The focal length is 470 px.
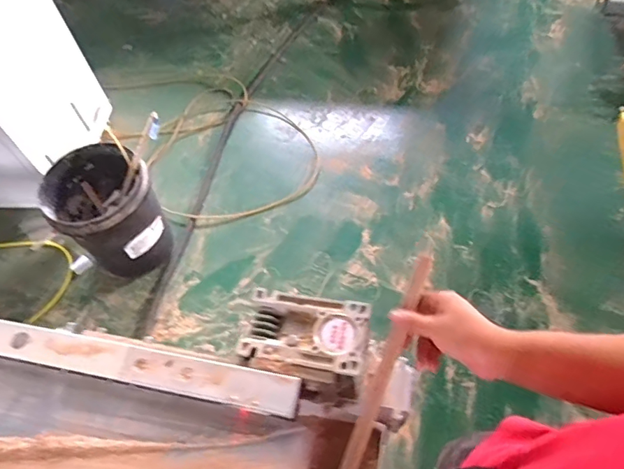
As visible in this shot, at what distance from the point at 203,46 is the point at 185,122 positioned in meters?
0.634

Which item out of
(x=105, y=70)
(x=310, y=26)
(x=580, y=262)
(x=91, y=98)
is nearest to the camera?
(x=580, y=262)

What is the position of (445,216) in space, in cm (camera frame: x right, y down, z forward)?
(51.0, -7.0, 180.2)

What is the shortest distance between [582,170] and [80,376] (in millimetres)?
1963

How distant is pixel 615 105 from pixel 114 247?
212.7cm

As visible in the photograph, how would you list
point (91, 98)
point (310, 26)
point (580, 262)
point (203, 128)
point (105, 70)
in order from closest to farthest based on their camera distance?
point (580, 262) → point (91, 98) → point (203, 128) → point (105, 70) → point (310, 26)

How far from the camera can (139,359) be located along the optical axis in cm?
54.3

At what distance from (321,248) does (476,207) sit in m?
0.626

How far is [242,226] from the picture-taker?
1832 millimetres

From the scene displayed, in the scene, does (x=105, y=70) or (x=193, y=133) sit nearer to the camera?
(x=193, y=133)

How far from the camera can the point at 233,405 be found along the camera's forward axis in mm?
512

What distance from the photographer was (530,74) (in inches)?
89.16

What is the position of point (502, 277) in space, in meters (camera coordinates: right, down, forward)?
(0.663, 0.151, 1.649)

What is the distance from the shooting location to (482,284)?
5.344 ft

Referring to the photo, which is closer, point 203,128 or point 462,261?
point 462,261

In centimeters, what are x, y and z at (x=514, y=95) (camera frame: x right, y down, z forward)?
(94.5, -64.9, 219.7)

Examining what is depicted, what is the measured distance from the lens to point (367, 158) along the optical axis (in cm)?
200.2

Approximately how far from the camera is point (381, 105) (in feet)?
7.520

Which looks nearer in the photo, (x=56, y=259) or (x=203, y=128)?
(x=56, y=259)

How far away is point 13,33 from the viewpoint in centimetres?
160.6

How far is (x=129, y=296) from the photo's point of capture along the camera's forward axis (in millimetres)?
1705

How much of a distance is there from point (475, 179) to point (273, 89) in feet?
3.557

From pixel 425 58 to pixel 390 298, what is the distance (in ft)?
4.585
